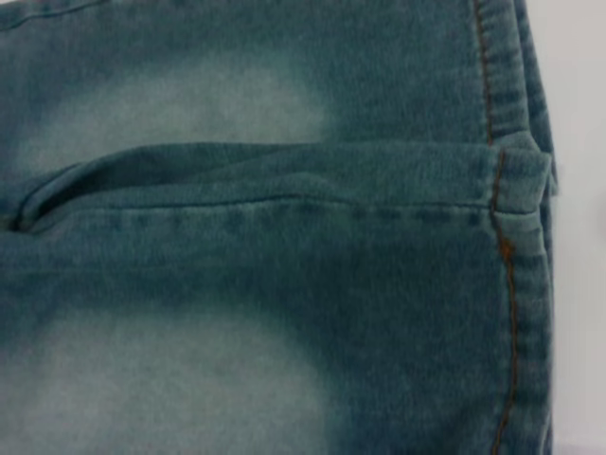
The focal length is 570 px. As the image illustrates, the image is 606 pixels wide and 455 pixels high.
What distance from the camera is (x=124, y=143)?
303 mm

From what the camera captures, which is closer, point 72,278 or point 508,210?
point 508,210

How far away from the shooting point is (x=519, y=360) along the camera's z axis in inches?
8.11

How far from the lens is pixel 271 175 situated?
22.8 centimetres

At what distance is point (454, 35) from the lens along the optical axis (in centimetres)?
26.3

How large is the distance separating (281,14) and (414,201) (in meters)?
0.14

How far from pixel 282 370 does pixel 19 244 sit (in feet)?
0.42

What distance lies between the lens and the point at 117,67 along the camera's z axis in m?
0.32

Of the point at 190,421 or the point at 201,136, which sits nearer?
the point at 190,421

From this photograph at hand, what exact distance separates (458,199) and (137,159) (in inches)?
5.62

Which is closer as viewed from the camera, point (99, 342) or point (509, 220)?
point (509, 220)

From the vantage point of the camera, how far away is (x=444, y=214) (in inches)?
8.38

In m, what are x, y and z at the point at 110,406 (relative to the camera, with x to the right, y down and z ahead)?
(-0.085, 0.076, 0.247)

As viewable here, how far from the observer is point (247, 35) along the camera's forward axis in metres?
0.30

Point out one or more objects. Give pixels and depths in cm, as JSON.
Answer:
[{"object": "stitched hems", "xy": [507, 237], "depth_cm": 21.1}]

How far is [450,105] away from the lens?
25.1 cm

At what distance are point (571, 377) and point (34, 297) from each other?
228mm

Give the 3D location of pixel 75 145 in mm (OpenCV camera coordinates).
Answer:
(-127, -45, 313)
